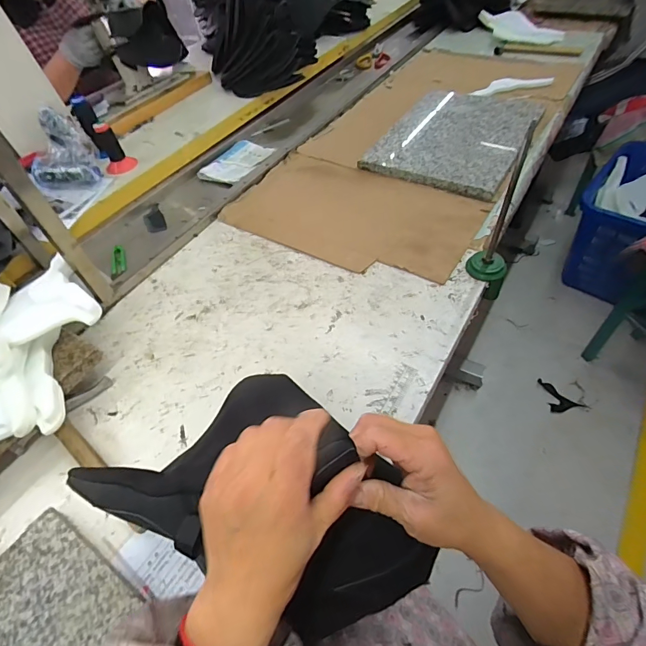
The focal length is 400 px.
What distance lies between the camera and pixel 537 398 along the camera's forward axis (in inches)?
48.36

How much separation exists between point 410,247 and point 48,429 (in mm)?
591

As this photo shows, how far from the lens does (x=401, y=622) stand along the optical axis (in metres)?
0.479

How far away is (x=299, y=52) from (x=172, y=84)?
358 mm

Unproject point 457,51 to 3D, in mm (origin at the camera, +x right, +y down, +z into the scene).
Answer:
(414, -837, 1221)

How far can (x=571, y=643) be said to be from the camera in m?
0.278

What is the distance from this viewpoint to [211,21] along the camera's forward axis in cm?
126.4

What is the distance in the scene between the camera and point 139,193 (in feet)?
2.799

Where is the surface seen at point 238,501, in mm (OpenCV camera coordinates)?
(-49, 104, 230)

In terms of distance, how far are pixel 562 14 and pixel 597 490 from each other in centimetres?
146.8

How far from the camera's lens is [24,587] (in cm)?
40.5

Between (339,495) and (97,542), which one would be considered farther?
(97,542)

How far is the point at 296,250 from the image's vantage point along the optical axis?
28.54 inches

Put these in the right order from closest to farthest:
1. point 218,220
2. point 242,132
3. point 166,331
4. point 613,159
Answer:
point 166,331, point 218,220, point 242,132, point 613,159

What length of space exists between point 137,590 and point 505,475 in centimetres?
111.4

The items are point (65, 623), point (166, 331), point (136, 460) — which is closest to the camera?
point (65, 623)

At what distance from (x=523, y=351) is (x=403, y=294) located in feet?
2.901

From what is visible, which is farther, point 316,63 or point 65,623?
point 316,63

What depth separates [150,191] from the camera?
0.876m

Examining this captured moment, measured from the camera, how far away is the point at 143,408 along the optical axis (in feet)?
1.804

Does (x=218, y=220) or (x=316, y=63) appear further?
(x=316, y=63)

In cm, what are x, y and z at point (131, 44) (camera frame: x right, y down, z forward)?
(-47.3, -68.9, 98.1)

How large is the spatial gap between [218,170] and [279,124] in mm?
291
